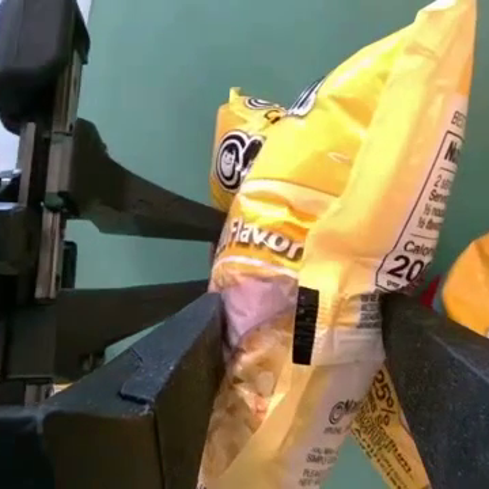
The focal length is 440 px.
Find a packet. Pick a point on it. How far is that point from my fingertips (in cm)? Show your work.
Where the fingertips would meet: pixel (313, 320), depth: about 10.9 cm
Packet: pixel (304, 330), depth: about 9.0 cm
Forward = object depth - fingertip depth = 9.0 - 10.9 = -1.9 cm
Right of the fingertips: about -0.4 cm
Down from the fingertips: about -0.1 cm
Distance = sqrt(forward^2 + right^2 + down^2) = sqrt((-1.9)^2 + (-0.4)^2 + (-0.1)^2) = 1.9 cm
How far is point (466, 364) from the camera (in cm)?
7.1
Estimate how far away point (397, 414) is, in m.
0.109
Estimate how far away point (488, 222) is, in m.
0.129
